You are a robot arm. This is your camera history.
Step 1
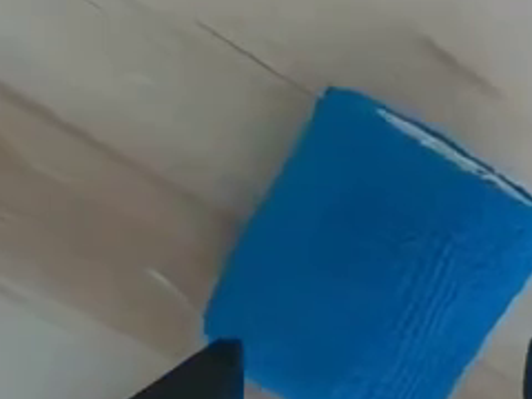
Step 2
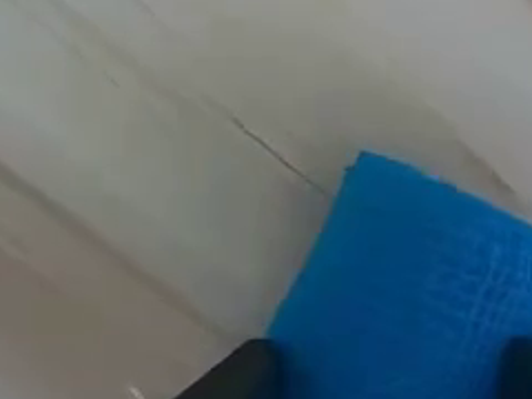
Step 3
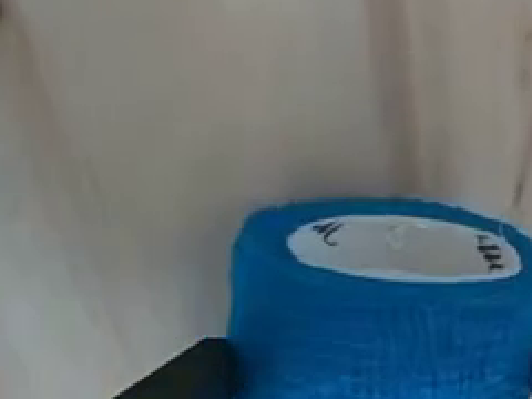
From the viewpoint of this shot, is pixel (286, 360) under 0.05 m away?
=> no
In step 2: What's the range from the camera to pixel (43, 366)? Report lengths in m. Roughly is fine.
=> 0.13 m
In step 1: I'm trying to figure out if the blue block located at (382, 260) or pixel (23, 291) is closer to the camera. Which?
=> the blue block located at (382, 260)
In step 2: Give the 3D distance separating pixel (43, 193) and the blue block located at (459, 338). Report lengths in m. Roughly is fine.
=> 0.07 m
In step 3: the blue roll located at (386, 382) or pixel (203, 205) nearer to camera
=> the blue roll located at (386, 382)
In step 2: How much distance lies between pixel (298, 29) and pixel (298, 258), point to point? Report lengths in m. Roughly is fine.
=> 0.04 m
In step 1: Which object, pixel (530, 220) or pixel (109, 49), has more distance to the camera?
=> pixel (109, 49)
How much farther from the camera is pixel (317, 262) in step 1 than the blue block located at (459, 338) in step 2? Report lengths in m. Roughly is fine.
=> 0.03 m
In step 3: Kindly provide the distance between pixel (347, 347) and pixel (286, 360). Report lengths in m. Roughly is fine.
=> 0.01 m
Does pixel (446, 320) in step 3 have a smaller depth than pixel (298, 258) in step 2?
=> yes
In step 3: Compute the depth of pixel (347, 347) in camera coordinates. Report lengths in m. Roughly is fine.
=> 0.09 m
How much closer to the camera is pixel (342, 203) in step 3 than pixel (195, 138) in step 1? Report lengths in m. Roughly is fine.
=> 0.03 m
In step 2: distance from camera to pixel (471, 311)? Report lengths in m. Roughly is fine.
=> 0.10 m
